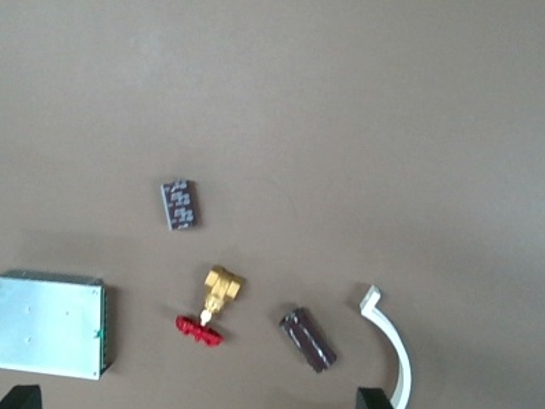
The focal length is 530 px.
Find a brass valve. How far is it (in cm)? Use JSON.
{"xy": [212, 306], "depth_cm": 53.1}
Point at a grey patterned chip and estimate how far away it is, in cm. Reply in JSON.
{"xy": [181, 205], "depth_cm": 52.8}
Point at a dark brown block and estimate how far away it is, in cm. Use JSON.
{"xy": [308, 339], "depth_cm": 52.8}
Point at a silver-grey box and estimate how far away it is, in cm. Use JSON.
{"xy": [45, 324], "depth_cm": 55.1}
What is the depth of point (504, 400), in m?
0.531
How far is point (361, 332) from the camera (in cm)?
54.2
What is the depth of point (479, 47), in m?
0.493
